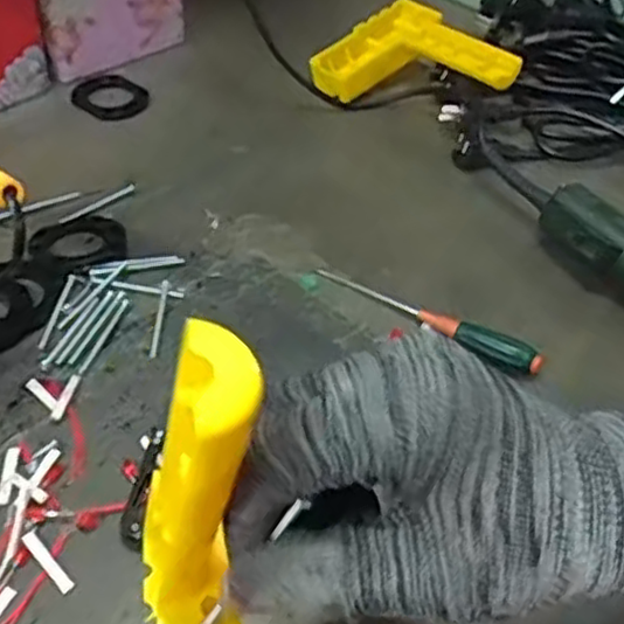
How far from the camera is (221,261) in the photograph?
504 millimetres

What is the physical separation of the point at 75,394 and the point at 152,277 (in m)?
0.094

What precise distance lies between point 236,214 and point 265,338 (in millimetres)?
115

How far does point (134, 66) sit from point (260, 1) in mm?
361

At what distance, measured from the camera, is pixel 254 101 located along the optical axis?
61.9cm

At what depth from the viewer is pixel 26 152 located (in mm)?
590

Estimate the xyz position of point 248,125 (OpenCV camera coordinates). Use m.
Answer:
(-0.049, -0.142, 0.602)

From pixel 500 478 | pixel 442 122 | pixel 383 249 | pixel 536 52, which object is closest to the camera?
pixel 500 478

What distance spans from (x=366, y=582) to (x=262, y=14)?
88.0 cm

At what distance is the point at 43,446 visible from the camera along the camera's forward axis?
40.0cm

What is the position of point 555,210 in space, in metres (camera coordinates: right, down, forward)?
(0.162, -0.067, 0.518)

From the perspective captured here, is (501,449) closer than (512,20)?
Yes

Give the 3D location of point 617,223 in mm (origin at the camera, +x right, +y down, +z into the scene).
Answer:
(195, -56, 499)

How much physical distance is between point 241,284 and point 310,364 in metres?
0.073

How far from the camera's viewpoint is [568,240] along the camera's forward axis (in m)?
0.506

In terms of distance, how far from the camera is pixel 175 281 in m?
0.487

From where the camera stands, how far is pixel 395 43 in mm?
662

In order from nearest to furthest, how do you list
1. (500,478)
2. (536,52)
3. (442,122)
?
(500,478) < (442,122) < (536,52)

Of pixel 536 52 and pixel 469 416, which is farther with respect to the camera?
pixel 536 52

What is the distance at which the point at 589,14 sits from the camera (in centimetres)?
68.0

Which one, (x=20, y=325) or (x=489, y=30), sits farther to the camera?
(x=489, y=30)

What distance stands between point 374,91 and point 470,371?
1.660ft

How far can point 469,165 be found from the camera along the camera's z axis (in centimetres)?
58.5
